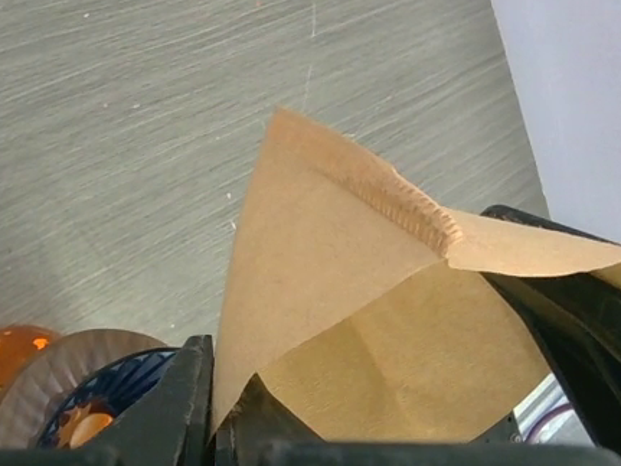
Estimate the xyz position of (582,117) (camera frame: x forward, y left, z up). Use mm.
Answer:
(682, -271, 115)

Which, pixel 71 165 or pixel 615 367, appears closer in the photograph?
pixel 615 367

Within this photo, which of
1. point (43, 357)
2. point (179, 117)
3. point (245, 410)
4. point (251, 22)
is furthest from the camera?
point (251, 22)

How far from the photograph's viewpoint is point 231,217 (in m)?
0.454

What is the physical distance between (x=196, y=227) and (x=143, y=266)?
1.95 inches

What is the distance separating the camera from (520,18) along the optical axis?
2.235 ft

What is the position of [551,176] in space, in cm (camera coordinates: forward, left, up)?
(73.0, -25.9, 6.0)

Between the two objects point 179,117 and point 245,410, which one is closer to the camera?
point 245,410

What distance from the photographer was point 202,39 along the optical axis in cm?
44.9

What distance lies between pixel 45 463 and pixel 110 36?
0.415 meters

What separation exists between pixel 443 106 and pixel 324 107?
14.6cm

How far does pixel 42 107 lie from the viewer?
14.60 inches

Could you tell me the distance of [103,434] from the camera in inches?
3.24

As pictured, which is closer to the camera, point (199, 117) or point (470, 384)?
point (470, 384)

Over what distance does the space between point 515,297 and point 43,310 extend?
0.292 meters

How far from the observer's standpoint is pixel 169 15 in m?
0.433

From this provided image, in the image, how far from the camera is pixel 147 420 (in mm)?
89

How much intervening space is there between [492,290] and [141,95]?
12.22 inches

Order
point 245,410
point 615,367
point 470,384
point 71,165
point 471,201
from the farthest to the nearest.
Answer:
1. point 471,201
2. point 71,165
3. point 470,384
4. point 615,367
5. point 245,410

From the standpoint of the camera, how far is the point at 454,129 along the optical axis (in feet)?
2.046

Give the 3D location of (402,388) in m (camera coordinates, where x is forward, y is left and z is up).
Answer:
(0.177, -0.025, -0.044)

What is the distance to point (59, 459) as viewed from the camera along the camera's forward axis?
0.104 ft

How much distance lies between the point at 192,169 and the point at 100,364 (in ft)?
0.726
